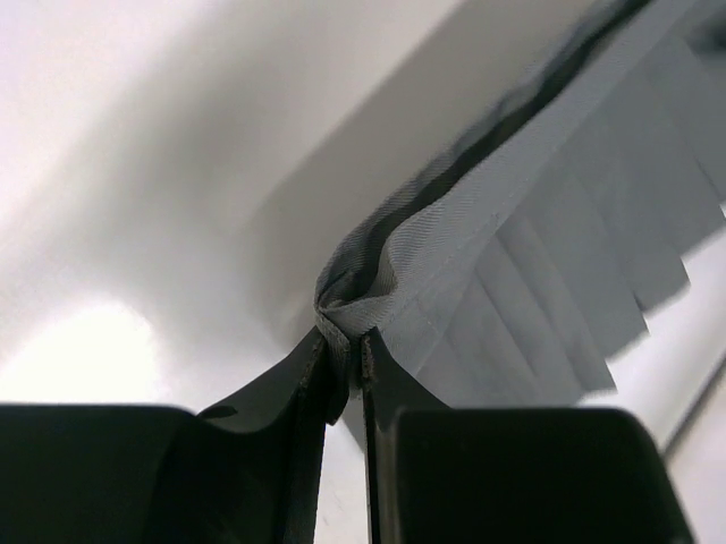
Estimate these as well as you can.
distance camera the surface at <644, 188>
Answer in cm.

34.2 cm

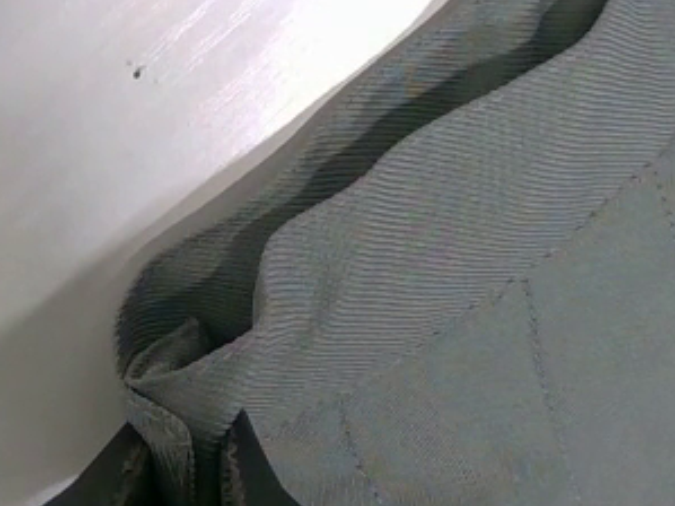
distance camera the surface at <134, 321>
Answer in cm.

14.3 cm

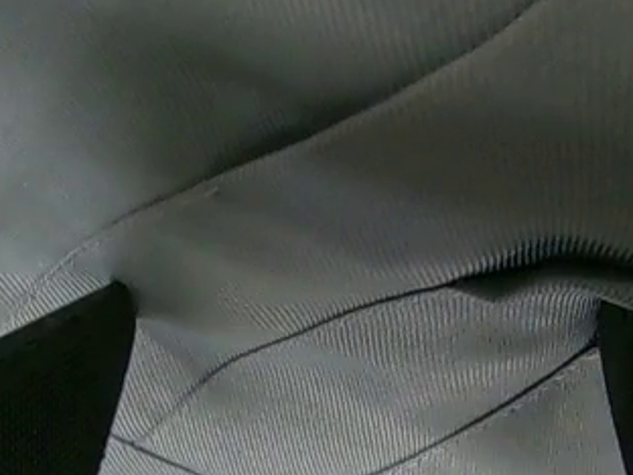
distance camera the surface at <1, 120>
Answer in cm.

13.2 cm

